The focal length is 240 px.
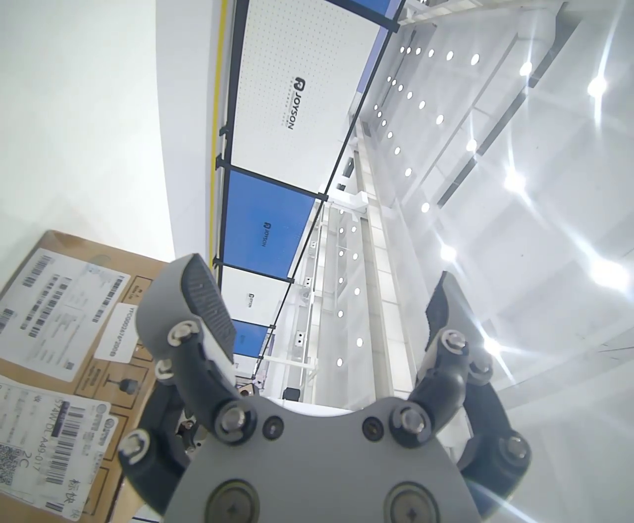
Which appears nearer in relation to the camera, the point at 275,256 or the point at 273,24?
the point at 273,24

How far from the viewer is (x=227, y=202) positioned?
2707mm

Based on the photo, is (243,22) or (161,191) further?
(243,22)

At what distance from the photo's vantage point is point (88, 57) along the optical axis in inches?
8.04

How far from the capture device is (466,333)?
3.43 inches

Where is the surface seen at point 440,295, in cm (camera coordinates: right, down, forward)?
(5.3, 1.6, 10.7)

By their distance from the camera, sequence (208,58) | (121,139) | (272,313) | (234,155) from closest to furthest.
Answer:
1. (121,139)
2. (208,58)
3. (234,155)
4. (272,313)

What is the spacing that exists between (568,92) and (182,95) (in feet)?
16.933

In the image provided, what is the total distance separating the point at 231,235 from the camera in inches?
119.95

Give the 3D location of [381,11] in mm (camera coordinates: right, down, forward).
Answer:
(394, -1742, 1528)

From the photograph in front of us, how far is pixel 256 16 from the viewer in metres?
1.598

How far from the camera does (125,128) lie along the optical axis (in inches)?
11.25

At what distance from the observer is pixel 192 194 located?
206.7 centimetres

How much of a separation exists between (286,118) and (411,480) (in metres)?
2.432

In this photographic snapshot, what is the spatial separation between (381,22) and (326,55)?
440 mm

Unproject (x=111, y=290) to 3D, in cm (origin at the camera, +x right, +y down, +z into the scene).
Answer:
(-20.0, 2.8, 21.3)

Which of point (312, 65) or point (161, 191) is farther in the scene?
point (312, 65)

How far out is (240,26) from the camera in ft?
5.400

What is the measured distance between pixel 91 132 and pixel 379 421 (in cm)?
37.1

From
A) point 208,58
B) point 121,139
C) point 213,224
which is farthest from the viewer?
point 213,224

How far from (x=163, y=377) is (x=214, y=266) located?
374.9 cm

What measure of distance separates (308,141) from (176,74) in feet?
3.745

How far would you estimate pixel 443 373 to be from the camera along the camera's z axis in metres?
0.071
